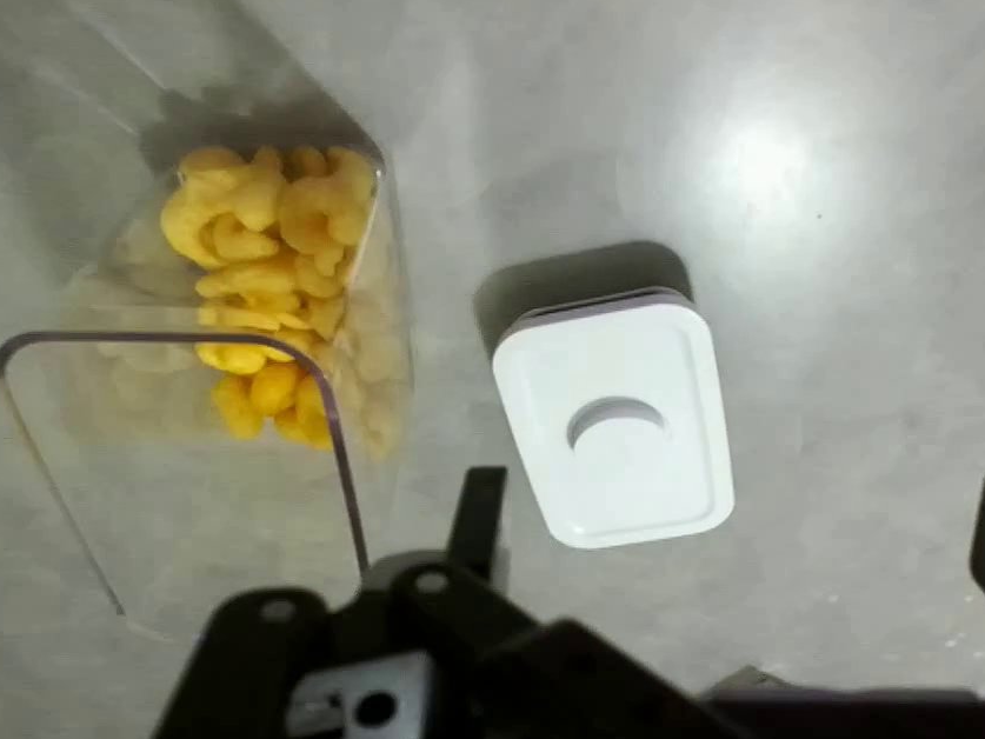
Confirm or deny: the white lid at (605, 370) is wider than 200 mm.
No.
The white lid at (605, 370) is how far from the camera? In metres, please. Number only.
0.413
